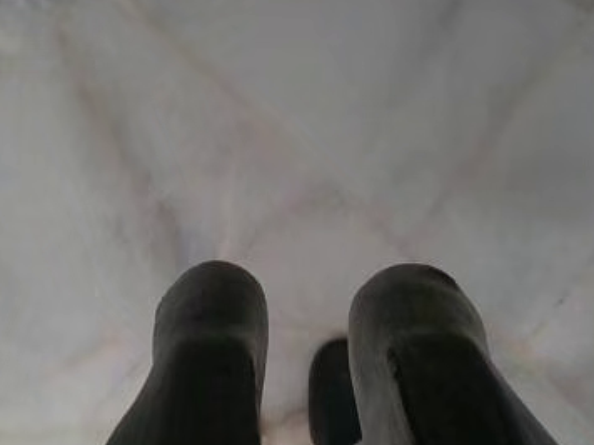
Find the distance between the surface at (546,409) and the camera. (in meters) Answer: 0.62 meters
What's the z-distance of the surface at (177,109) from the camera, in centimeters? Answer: 63 centimeters
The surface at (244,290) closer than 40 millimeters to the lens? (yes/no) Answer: No
